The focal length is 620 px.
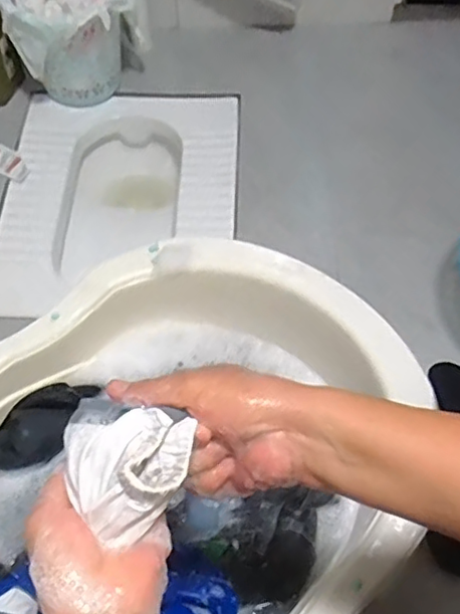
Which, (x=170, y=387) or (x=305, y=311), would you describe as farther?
(x=305, y=311)

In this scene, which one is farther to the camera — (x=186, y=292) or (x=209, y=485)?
(x=186, y=292)

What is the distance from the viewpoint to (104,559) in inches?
13.41

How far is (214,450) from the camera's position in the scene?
14.39 inches

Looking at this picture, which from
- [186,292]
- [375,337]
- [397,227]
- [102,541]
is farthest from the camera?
[397,227]

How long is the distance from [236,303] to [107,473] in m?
0.50

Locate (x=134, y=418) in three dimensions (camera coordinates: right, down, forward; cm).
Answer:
(-5.7, 6.6, 36.0)

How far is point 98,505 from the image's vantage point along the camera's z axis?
1.146 ft

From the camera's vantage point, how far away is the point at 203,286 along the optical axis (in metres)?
0.83

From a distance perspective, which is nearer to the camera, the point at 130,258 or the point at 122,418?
the point at 122,418

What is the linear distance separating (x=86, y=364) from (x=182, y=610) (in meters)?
0.35

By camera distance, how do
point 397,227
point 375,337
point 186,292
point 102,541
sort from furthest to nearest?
point 397,227
point 186,292
point 375,337
point 102,541

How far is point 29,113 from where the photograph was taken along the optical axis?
1.35 meters

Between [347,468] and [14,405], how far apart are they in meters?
0.56

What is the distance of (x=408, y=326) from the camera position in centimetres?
100.4

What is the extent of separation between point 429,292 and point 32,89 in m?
0.93

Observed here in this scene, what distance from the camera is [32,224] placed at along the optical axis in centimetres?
117.5

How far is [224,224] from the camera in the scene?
1165 mm

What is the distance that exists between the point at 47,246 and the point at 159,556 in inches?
34.69

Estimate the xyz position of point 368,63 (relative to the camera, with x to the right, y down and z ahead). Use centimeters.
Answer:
(29.9, -51.6, 141.7)

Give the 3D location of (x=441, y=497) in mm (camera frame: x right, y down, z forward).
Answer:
(118, 107, 333)

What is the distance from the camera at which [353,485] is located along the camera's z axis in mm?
348
